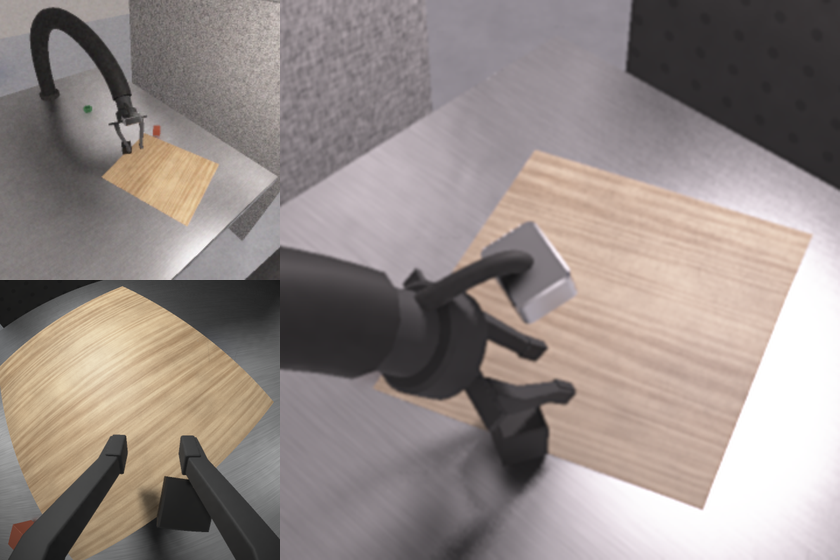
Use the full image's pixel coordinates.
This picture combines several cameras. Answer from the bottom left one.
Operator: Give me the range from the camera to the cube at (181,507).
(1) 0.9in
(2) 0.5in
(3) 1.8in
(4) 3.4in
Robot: 4
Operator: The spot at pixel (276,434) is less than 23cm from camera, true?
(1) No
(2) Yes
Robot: 2
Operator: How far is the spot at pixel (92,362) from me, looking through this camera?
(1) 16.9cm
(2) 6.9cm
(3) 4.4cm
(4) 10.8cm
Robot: 1
